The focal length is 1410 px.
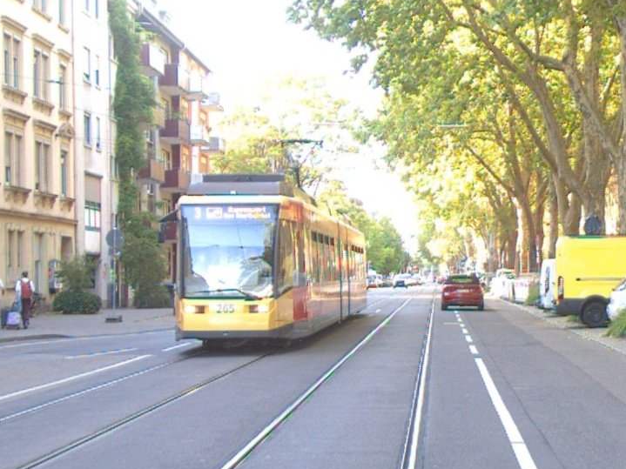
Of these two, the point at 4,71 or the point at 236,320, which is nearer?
the point at 236,320

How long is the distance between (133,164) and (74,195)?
8626 millimetres

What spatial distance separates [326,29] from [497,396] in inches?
1087

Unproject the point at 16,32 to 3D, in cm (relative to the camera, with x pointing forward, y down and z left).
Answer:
(5350, -704, 1079)

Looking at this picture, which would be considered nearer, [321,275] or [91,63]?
[321,275]

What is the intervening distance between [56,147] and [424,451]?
1895 inches

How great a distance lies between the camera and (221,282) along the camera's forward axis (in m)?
27.7

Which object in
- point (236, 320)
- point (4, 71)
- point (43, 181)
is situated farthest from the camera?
point (43, 181)

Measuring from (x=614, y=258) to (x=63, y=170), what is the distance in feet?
93.7

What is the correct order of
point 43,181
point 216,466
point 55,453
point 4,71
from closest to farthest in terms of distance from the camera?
point 216,466
point 55,453
point 4,71
point 43,181

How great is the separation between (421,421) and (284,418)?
167 cm

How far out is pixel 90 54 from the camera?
64460 mm

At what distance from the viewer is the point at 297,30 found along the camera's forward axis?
5372cm

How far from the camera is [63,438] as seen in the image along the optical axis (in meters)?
13.8

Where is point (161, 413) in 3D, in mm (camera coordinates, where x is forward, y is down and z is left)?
(16051, 1916, 1683)

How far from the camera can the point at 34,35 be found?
55702 mm

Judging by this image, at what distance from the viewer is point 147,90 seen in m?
70.5

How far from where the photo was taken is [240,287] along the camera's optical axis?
2763 centimetres

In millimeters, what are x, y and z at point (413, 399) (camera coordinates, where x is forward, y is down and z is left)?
(17095, 1924, -1224)

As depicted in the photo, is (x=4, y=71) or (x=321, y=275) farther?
(x=4, y=71)

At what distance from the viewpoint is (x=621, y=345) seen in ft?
96.4

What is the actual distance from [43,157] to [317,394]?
132 feet

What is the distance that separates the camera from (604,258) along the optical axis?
39.1 m
